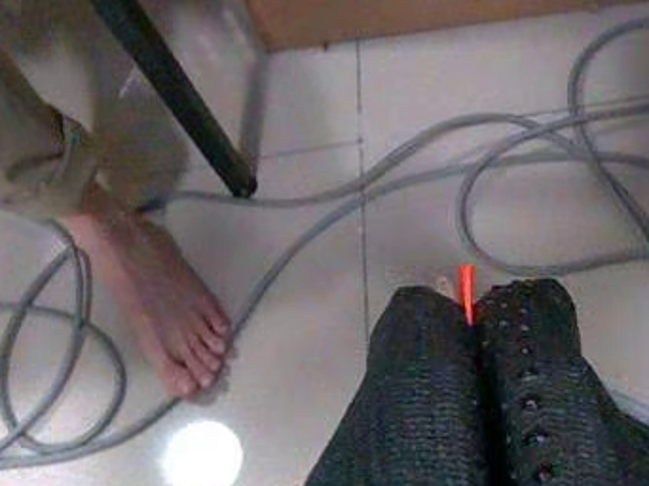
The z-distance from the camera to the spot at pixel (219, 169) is 75 centimetres.
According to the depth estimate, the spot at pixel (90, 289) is 80 centimetres from the camera.
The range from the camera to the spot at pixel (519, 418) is 6 centimetres.
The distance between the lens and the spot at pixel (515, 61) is 78 centimetres.
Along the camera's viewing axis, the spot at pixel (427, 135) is 76 centimetres out.
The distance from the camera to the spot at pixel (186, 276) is 75 centimetres.
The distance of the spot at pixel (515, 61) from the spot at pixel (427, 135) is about 12 centimetres.
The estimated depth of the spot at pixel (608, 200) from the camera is 68 centimetres.
